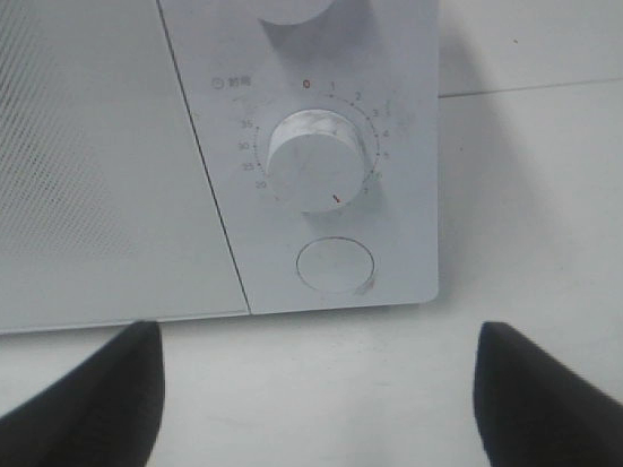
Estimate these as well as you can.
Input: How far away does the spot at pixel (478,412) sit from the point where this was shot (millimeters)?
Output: 119mm
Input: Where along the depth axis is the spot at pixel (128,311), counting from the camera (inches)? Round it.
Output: 11in
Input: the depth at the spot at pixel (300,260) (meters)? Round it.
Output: 0.26m
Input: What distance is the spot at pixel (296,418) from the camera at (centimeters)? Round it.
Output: 26cm
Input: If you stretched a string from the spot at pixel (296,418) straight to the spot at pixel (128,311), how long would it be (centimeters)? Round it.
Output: 10cm
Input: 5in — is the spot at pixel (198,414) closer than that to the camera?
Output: nope
